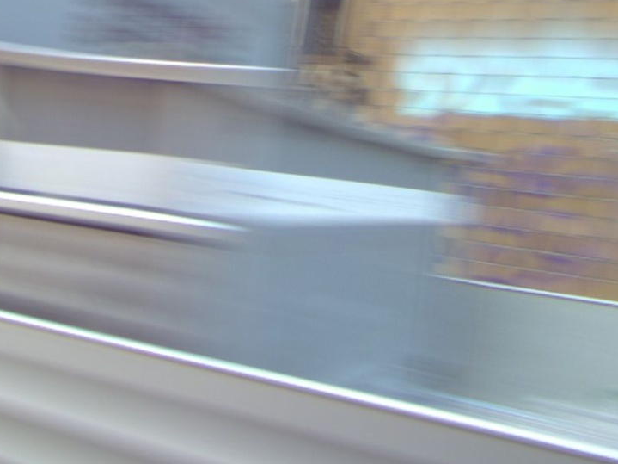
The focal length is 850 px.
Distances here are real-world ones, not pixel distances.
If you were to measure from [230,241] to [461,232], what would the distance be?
1.76 m

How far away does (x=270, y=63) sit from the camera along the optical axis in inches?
125

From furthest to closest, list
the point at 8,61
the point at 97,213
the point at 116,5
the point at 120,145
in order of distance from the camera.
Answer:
the point at 116,5 > the point at 8,61 > the point at 97,213 > the point at 120,145

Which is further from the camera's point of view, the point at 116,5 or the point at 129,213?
the point at 116,5

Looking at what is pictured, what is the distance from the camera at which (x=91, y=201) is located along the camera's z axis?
153cm

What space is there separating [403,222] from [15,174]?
1.27 meters

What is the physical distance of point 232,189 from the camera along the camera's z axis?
4.61 feet

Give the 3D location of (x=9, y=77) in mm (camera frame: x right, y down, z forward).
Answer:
(-599, -300, 1630)

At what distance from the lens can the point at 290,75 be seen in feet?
10.7

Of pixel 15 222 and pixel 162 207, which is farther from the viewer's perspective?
pixel 15 222

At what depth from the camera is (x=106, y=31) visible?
7.29 feet

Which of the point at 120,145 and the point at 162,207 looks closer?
the point at 120,145

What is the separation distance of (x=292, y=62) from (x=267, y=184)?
5.83 ft

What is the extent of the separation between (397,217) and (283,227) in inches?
30.9

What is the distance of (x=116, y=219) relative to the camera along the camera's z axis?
1367 millimetres

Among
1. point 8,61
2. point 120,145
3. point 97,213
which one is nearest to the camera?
point 120,145

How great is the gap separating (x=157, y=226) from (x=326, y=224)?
526mm

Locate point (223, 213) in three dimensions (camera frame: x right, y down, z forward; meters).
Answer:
(-0.14, -0.03, 1.39)

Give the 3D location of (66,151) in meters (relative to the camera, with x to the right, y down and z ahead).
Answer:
(-0.40, -0.13, 1.36)

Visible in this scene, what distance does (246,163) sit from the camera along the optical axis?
1475 mm

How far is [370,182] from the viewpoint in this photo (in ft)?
7.16

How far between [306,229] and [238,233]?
43cm

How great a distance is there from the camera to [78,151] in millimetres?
1454
